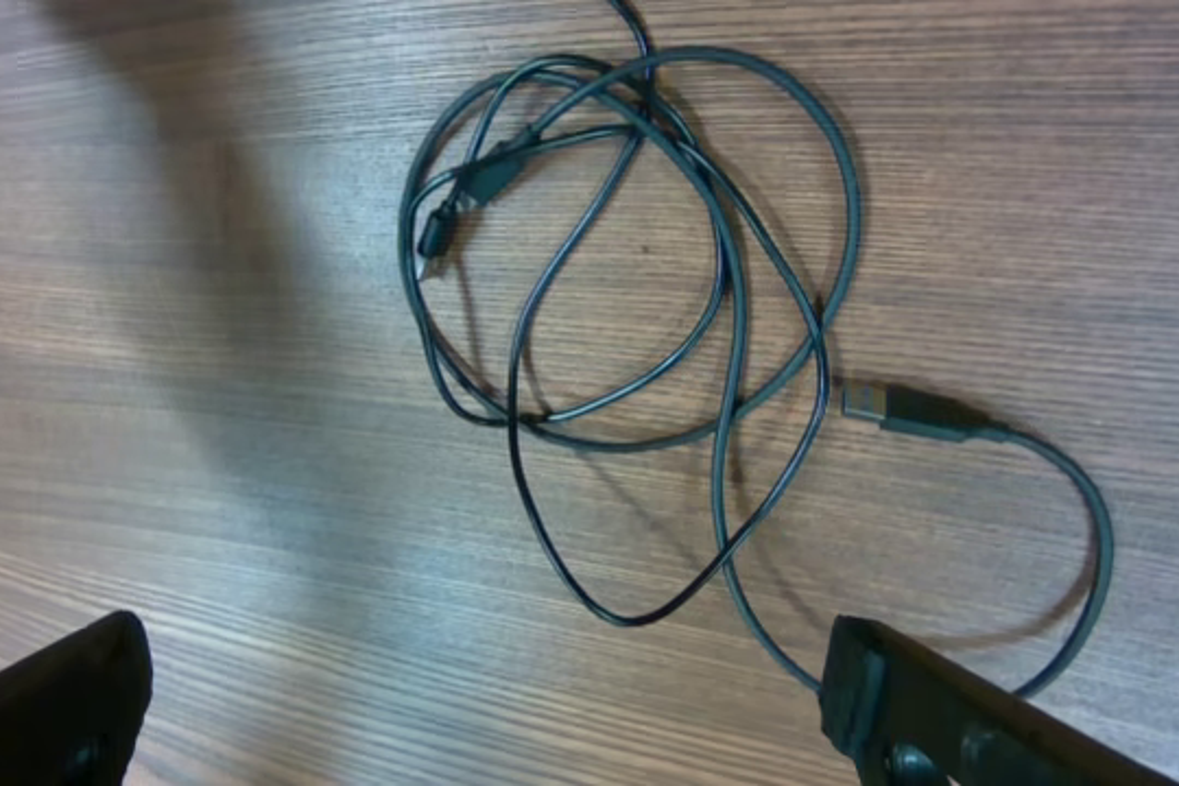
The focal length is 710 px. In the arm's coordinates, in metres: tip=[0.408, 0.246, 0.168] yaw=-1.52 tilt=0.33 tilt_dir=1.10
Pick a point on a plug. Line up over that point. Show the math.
Plug: at (911, 409)
Going straight down, the gripper lands at: (638, 364)
Error right in the picture ≈ 0.090 m
Error up in the picture ≈ -0.006 m
Picture right, in the arm's axes = (cos(yaw), sin(yaw)) = (cos(-1.52), sin(-1.52)) = (0.051, -0.999)
Picture up, in the arm's axes = (-sin(yaw), cos(yaw)) = (0.999, 0.051)
Move = error right · picture right + error up · picture up = 0.090 · (0.051, -0.999) + (-0.006) · (0.999, 0.051) = (-0.001, -0.090) m
Target = tip + move = (0.408, 0.246) + (-0.001, -0.090) = (0.407, 0.156) m
Distance to move = √((-0.001)² + (-0.090)²) = 0.090 m
Lined up to begin with (within 0.02 m)? 0.090 ≥ 0.02, so no
